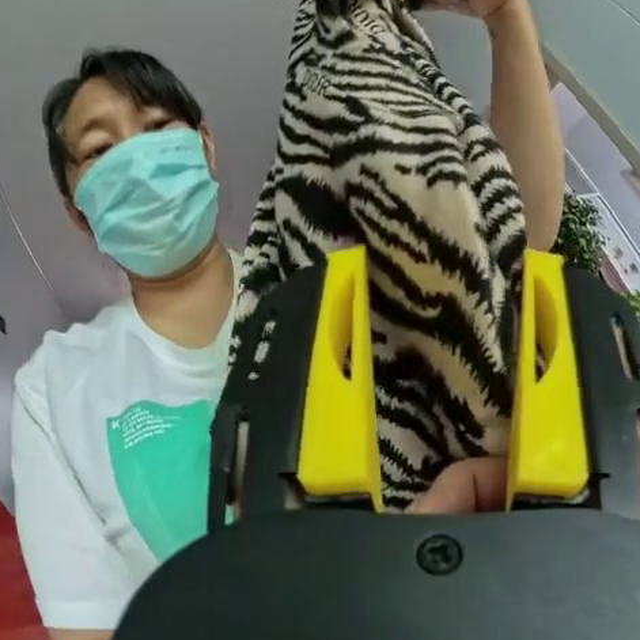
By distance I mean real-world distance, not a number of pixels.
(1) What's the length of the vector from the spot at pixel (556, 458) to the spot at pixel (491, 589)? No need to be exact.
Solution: Roughly 28 mm.
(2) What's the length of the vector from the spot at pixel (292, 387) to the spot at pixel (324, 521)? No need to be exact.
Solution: Roughly 33 mm.
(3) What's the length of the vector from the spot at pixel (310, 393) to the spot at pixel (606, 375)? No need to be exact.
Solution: Roughly 64 mm.
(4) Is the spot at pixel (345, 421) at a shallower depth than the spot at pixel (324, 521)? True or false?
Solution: False.
